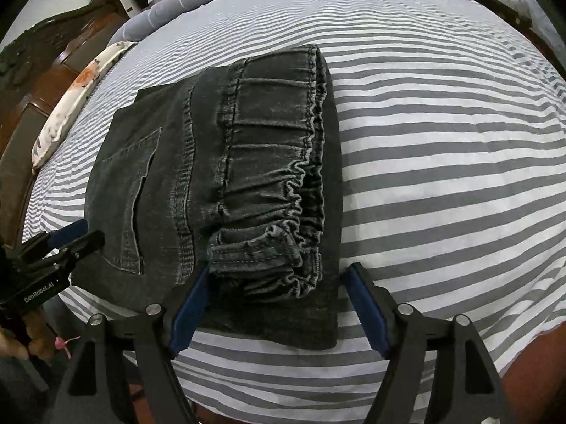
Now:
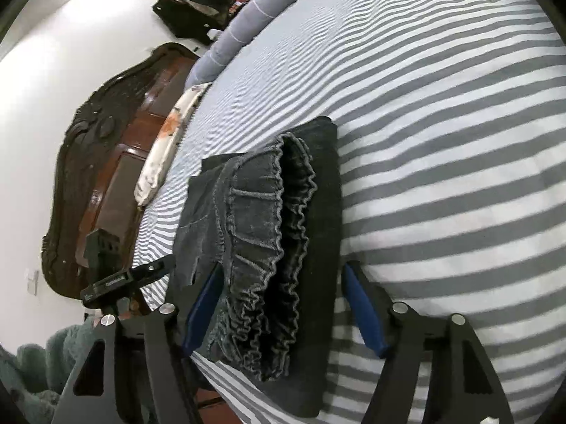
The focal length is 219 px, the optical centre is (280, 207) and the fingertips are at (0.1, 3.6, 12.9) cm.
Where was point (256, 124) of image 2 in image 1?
[213, 63]
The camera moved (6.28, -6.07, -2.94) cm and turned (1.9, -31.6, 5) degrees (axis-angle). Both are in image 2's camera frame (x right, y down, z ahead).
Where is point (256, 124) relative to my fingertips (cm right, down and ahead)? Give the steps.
Same point in image 1: (213, 63)
Lens distortion: too large to triangulate
Depth by eye ≈ 27.4 cm
Right of the camera ≈ -3.2 cm
Down from the camera ≈ -11.0 cm
Offset = (right, down, depth) - fingertips = (-3.2, -11.0, 27.4) - (0.1, 3.6, 12.9) = (-3.3, -14.6, 14.5) cm
Between the fingers? no
